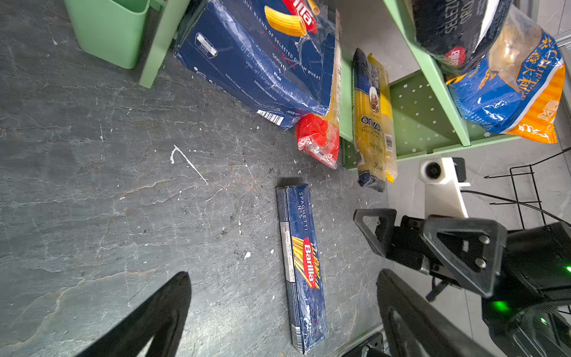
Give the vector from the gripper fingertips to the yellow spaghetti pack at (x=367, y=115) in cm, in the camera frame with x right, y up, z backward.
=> (15.9, 14.7, -28.8)
